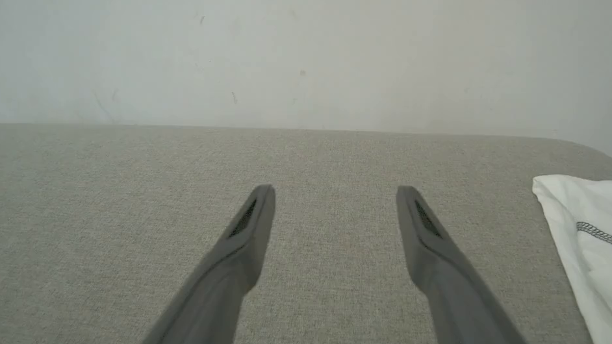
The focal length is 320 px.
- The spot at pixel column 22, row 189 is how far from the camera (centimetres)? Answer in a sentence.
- As far as I can tell, the spot at pixel column 22, row 189 is 31.6 centimeters from the camera.
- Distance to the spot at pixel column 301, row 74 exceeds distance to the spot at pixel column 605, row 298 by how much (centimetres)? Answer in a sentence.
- The distance from the camera to the spot at pixel column 301, row 74 exceeds that to the spot at pixel column 605, row 298 by 33.7 centimeters.
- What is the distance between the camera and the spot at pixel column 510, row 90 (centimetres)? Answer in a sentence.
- The spot at pixel column 510, row 90 has a depth from the camera of 47.8 centimeters.
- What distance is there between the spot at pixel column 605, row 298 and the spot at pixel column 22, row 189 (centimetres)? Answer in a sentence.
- The vector from the spot at pixel column 605, row 298 to the spot at pixel column 22, row 189 has a length of 47.8 centimeters.
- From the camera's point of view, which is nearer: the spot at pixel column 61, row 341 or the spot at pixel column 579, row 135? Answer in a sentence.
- The nearer to the camera, of the spot at pixel column 61, row 341 and the spot at pixel column 579, row 135, is the spot at pixel column 61, row 341.
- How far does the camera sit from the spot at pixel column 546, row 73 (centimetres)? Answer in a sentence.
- The estimated depth of the spot at pixel column 546, row 73 from the camera is 45.4 centimeters.
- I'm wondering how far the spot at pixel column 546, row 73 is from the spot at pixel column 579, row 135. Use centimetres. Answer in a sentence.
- The distance from the spot at pixel column 579, row 135 to the spot at pixel column 546, row 73 is 13.9 centimeters.
